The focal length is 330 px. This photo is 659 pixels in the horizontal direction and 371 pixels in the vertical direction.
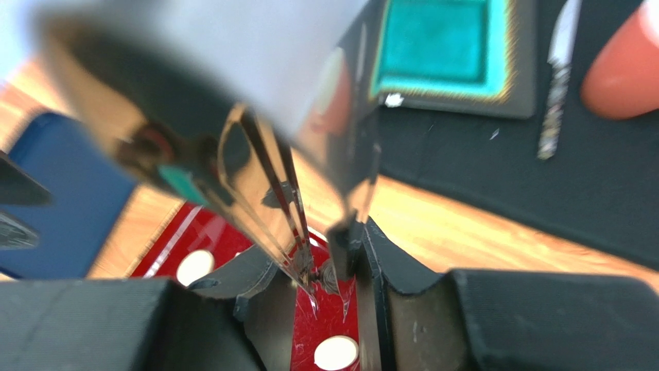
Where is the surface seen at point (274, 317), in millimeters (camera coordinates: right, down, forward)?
(-12, 31, 77)

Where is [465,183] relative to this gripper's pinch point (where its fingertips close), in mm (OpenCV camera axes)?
(139, -18, 177)

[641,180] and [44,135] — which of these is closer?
[641,180]

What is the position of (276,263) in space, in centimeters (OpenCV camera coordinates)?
(-1.4, 2.2, 9.3)

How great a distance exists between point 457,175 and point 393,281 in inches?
11.10

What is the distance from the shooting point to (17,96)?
44.3cm

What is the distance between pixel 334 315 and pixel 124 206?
260 mm

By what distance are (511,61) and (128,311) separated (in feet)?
1.367

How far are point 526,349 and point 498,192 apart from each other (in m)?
0.328

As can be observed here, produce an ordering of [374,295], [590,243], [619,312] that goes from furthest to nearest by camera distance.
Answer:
1. [590,243]
2. [374,295]
3. [619,312]

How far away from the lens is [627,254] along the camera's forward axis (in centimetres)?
28.8

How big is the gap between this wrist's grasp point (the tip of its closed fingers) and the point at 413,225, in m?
0.201

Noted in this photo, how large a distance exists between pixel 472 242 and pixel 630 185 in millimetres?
155

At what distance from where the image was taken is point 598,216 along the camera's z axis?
0.989ft

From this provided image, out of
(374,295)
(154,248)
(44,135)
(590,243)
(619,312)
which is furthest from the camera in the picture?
(44,135)

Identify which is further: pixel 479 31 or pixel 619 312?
pixel 479 31

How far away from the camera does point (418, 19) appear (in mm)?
393

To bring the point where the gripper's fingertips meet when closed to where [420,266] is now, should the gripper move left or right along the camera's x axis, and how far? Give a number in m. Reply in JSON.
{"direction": "right", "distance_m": 0.026}

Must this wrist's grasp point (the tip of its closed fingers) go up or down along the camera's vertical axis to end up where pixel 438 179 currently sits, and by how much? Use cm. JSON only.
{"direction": "up", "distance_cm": 2.2}

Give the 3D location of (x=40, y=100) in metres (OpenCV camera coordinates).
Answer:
(-0.377, -0.111, 0.436)

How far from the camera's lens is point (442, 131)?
0.348 meters

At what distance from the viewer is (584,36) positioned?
0.370m

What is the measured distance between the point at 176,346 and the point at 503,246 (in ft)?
1.100

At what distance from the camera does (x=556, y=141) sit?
0.333m

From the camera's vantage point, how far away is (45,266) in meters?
0.355

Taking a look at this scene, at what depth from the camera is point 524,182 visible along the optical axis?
12.65 inches
